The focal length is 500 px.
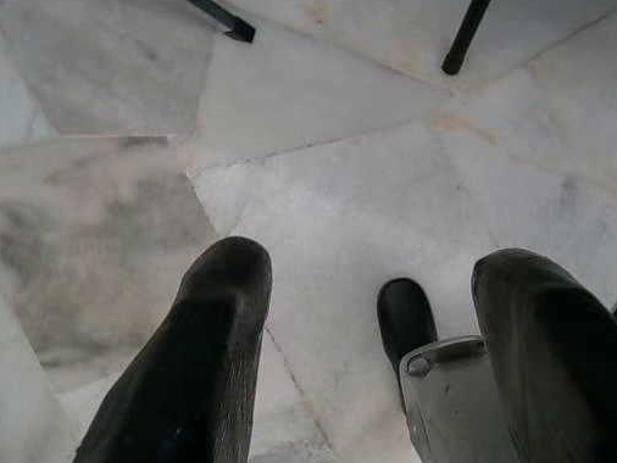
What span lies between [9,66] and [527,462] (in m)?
0.828

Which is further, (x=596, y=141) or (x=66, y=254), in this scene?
(x=66, y=254)

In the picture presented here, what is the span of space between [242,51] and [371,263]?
334 millimetres

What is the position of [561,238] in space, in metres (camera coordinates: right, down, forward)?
(0.327, 0.009, 0.621)

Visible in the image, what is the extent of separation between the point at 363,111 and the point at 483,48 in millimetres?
177

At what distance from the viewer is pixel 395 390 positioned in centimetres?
63.2

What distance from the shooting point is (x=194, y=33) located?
0.687 meters

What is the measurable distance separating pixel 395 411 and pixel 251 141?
15.83 inches

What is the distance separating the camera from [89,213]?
0.696 metres

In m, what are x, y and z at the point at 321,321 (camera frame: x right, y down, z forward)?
(0.018, 0.118, 0.649)

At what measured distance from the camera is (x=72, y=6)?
0.710m

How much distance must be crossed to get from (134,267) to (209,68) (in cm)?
28.7

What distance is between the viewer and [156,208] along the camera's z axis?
68.4cm

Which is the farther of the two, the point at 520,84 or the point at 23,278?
the point at 23,278

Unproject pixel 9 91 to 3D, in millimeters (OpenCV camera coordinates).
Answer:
(-417, -194, 718)

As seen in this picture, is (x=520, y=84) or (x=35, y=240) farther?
(x=35, y=240)

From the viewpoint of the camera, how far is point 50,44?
713mm

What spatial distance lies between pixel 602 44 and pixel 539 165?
0.178 m

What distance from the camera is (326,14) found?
0.667 m

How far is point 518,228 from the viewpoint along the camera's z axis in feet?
2.057

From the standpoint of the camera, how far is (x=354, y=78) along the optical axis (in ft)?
2.162
